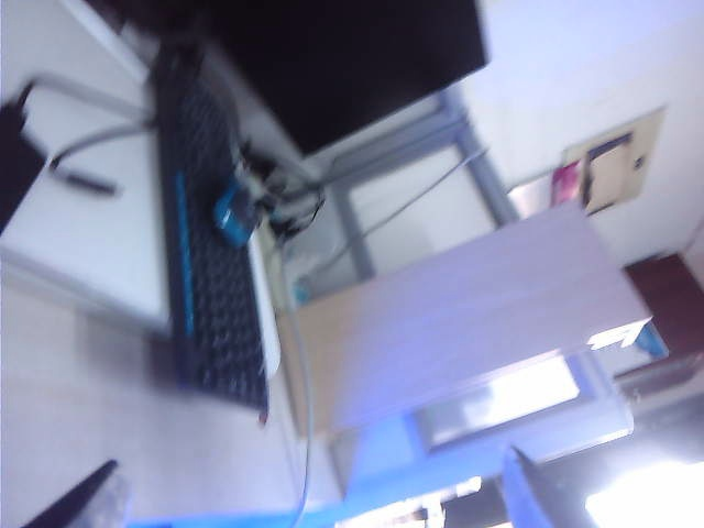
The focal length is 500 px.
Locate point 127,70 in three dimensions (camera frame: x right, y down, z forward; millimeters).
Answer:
(-250, -208, 537)

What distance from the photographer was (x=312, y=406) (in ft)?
2.37

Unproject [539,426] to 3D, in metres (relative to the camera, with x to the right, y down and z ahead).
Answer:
(0.253, 0.229, 0.713)

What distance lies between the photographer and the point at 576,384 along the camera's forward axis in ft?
2.33

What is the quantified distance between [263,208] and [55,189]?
49.5 cm

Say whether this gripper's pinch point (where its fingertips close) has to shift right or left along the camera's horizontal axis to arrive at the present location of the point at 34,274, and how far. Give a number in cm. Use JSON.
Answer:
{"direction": "left", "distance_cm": 21.1}

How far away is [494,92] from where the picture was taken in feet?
3.33

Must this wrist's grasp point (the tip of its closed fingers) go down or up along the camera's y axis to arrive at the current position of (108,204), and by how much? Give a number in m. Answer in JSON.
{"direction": "up", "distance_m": 0.088}

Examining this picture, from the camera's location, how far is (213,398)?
42.5 cm

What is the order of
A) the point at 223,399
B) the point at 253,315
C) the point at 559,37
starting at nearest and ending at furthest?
the point at 223,399, the point at 253,315, the point at 559,37

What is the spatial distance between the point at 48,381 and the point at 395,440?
0.53 meters

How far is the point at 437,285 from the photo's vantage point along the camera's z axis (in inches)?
28.95

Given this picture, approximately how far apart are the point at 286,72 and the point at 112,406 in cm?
45.6

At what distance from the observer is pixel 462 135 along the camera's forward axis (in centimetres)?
97.0

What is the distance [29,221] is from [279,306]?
0.50 m

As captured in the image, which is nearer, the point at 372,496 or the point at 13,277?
the point at 13,277

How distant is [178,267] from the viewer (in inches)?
17.44

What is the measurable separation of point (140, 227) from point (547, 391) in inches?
23.37

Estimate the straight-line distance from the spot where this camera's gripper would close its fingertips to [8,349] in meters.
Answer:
0.33

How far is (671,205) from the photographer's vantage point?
1620 mm

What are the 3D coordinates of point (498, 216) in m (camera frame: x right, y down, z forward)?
(0.242, -0.087, 0.880)

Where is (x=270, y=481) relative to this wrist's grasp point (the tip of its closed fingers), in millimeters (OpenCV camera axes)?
(-99, 218, 500)

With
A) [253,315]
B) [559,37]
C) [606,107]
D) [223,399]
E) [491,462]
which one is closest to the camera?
[223,399]

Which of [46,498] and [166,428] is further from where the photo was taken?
[166,428]

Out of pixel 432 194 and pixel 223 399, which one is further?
pixel 432 194

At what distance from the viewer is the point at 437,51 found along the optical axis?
696 millimetres

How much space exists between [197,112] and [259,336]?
279 millimetres
